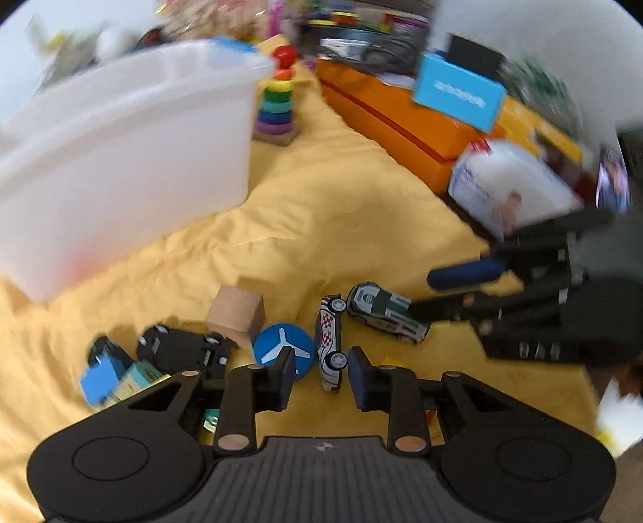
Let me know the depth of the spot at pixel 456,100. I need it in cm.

Approximately 24.8 centimeters.

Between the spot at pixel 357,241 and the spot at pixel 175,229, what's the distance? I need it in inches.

About 6.1 inches, straight-line.

